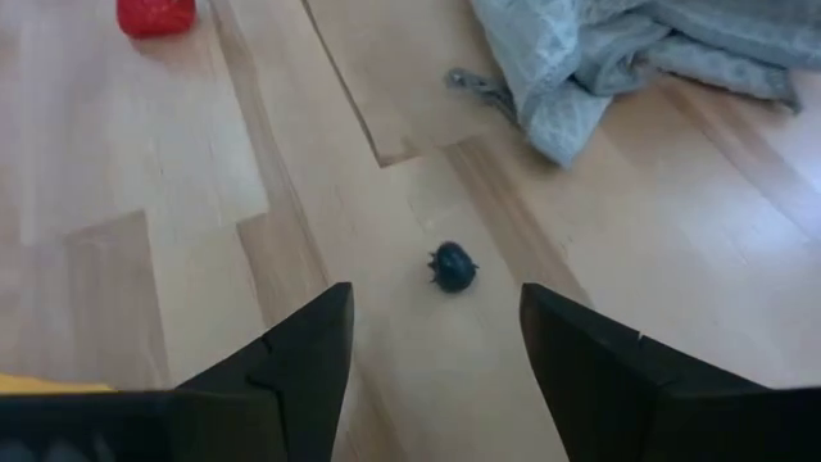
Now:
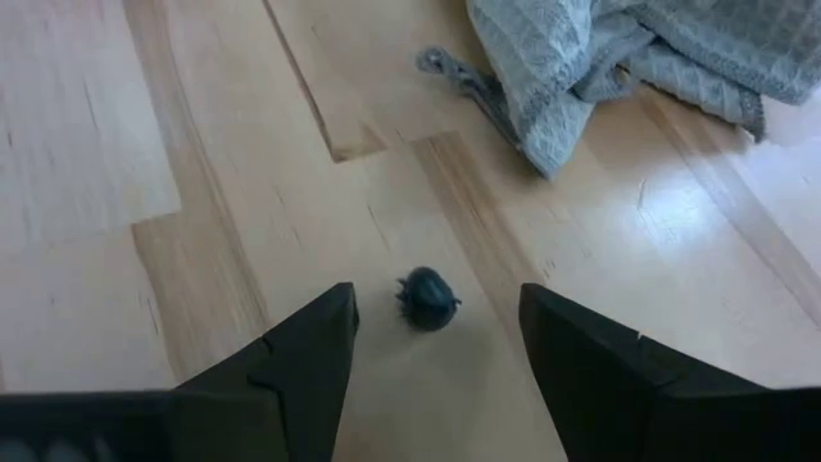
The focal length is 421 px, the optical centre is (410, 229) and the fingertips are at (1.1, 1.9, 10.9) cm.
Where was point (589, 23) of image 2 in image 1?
[575, 30]
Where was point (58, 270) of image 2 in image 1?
[190, 257]
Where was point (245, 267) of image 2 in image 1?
[315, 252]
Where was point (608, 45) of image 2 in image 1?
[611, 44]
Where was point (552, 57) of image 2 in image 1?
[539, 62]
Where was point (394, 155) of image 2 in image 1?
[428, 159]
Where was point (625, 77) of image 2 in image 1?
[637, 70]
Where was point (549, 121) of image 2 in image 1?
[559, 116]
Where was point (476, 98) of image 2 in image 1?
[499, 105]
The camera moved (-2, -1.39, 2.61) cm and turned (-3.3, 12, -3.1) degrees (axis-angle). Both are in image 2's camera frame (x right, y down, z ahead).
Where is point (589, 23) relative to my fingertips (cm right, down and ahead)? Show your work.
In image 1: (575, 30)
Lens distortion: small
Corrected for the turn = (575, 30) rotated by (3.3, -12, 3.1) degrees = (493, 19)
Shift in x = 493 − 589 = -96 px
Pixels from centre = 493 − 410 = 83 px
Depth = (focal length × move right − pixels from centre × move ahead) ÷ shift = (421 × (-2) − 83 × 2.61) ÷ (-96) = (-842 − 216.63) ÷ (-96) = -1058.63 ÷ (-96) = 11.0 cm
Right of the camera = (x − centre x) × depth ÷ focal length = (589 − 410) × 11.0 ÷ 421 = 4.7 cm
Down from the camera = (y − centre y) × depth ÷ focal length = (23 − 229) × 11.0 ÷ 421 = -5.4 cm
Offset = (right, down, depth) − fingertips = (4.7, -5.4, 11.0) − (1.1, 1.9, 10.9) = (3.6, -7.3, 0.1) cm
Between the fingers? no
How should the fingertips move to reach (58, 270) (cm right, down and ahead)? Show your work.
In image 1: (190, 257)
Lens distortion: small
Corrected for the turn = (190, 257) rotated by (3.3, -12, 3.1) degrees = (62, 219)
Shift in y = 219 − 270 = -51 px
Pixels from centre = 219 − 229 = -10 px
Depth = (focal length × move down − pixels from centre × move ahead) ÷ shift = (421 × (-1.39) − (-10) × 2.61) ÷ (-51) = (-585.19 − (-26.1)) ÷ (-51) = -559.09 ÷ (-51) = 11.0 cm
Right of the camera = (x − centre x) × depth ÷ focal length = (58 − 410) × 11.0 ÷ 421 = -9.2 cm
Down from the camera = (y − centre y) × depth ÷ focal length = (270 − 229) × 11.0 ÷ 421 = 1.1 cm
Offset = (right, down, depth) − fingertips = (-9.2, 1.1, 11.0) − (1.1, 1.9, 10.9) = (-10.3, -0.8, 0.1) cm
Between the fingers? no
